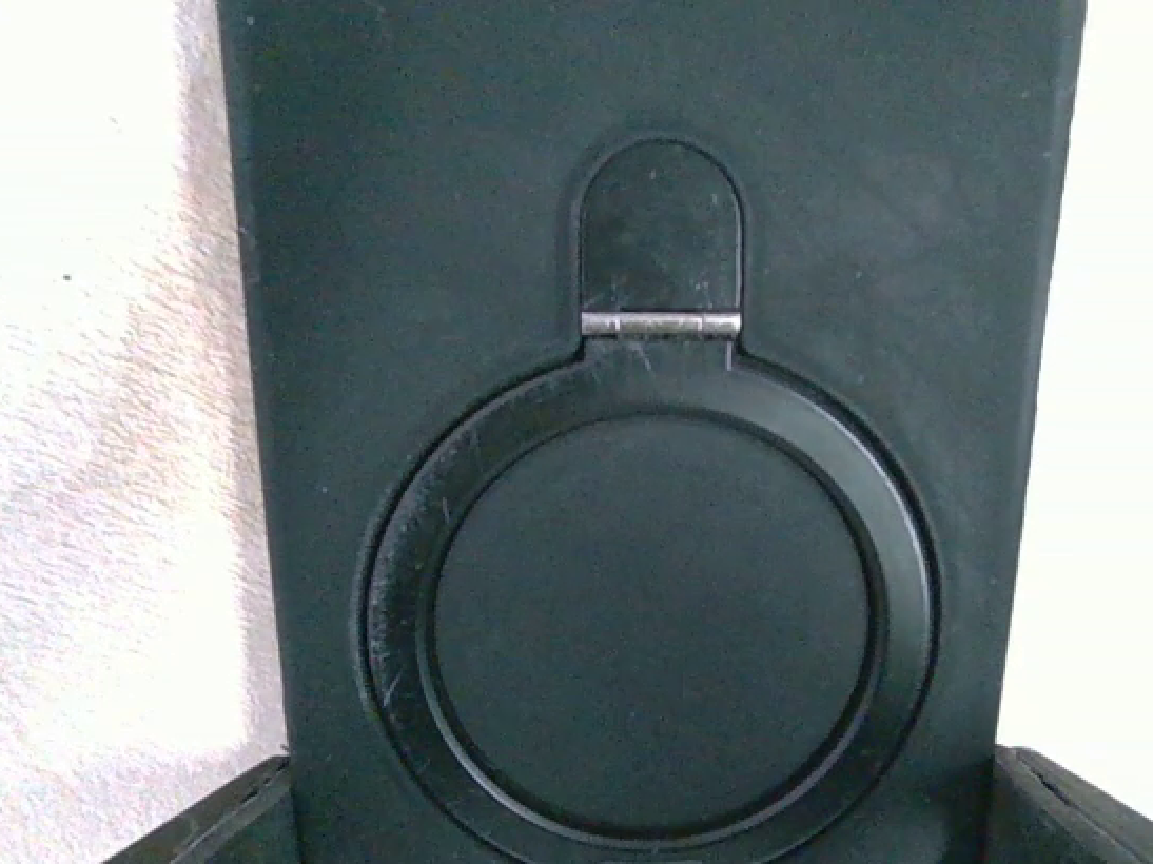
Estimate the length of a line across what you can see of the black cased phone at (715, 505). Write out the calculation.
True span ≈ 7.3 cm
Edge pixels: (268, 505), (1021, 505)
Span in the image = 1021 - 268 = 753 px
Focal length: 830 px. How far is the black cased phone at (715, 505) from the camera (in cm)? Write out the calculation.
Depth = focal length · true span / span in the image = 830 · 7.3 / 753 = 8.0 cm
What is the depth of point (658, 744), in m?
0.083
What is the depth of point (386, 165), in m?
0.072
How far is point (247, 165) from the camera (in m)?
0.072
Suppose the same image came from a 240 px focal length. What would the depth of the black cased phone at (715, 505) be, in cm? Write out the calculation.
Depth = focal length · true span / span in the image = 240 · 7.3 / 753 = 2.3 cm
